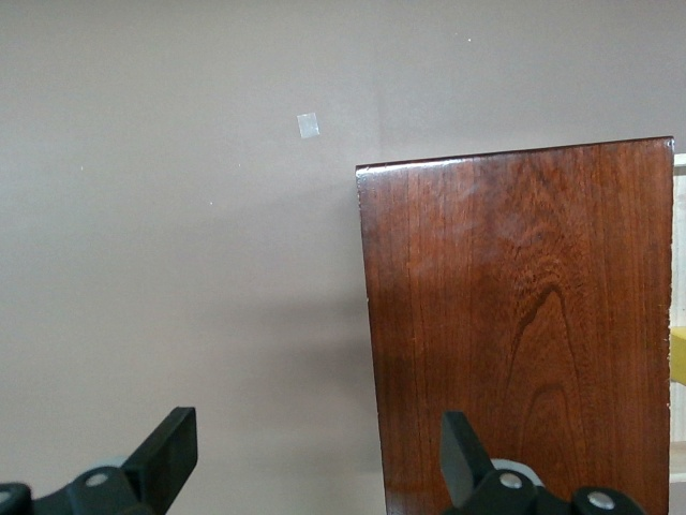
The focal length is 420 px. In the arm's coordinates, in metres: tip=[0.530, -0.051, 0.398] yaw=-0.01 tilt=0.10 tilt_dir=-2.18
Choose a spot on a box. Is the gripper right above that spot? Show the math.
Box: at (525, 322)
Where the gripper would land: (354, 258)
Offset right in the picture ≈ 0.153 m
Offset up in the picture ≈ -0.023 m
Picture right, in the arm's axes = (cos(yaw), sin(yaw)) = (cos(-0.01), sin(-0.01)) = (1.000, -0.010)
Picture up, in the arm's axes = (-sin(yaw), cos(yaw)) = (0.010, 1.000)
Move = offset right × picture right + offset up × picture up = 0.153 × (1.000, -0.010) + (-0.023) × (0.010, 1.000) = (0.153, -0.025) m
Target = tip + move = (0.530, -0.051) + (0.153, -0.025) = (0.683, -0.076) m
Length of the move = √(0.153² + (-0.025)²) = 0.155 m
Lined up (within 0.02 m)? 0.155 ≥ 0.02, so no
